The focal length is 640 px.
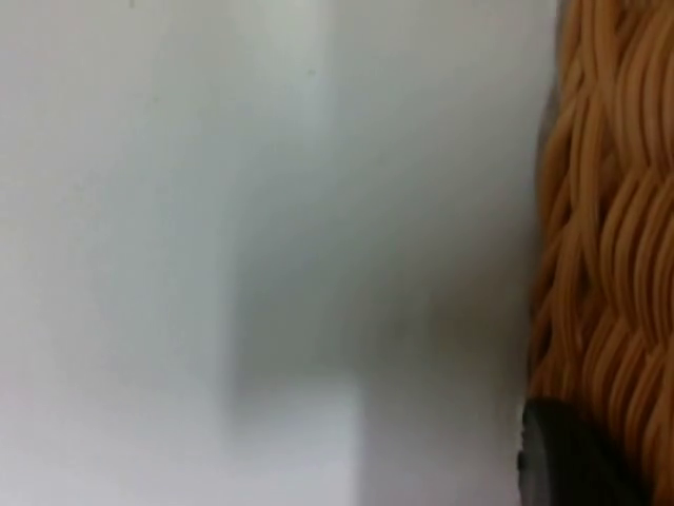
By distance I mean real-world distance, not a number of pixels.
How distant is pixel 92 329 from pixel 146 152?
0.034 meters

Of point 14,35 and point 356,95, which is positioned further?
point 356,95

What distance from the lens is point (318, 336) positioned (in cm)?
13.3

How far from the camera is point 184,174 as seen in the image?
116 mm

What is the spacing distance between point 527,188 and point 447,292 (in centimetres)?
2.8

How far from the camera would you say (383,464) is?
0.146 metres

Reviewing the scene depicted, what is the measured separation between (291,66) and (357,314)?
5.1cm

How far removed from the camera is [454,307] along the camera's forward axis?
14.1cm

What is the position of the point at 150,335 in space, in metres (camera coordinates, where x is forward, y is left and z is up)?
(0.122, 0.036, -0.013)

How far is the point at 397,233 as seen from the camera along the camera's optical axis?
13.2cm

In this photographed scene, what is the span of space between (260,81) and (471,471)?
10.1 cm

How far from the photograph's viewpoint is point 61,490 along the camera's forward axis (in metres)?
0.124

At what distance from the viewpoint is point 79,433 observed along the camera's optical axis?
0.402 ft

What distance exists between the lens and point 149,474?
0.423 ft

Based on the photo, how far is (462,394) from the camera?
148 mm

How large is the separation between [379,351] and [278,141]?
50 mm

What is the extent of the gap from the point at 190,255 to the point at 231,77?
0.108 ft

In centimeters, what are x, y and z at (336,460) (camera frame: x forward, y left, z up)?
(14.2, 0.1, -4.3)

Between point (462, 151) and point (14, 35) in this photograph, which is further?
point (462, 151)

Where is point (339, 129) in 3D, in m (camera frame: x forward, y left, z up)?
(0.122, 0.000, 0.026)

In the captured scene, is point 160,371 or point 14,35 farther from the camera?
point 160,371
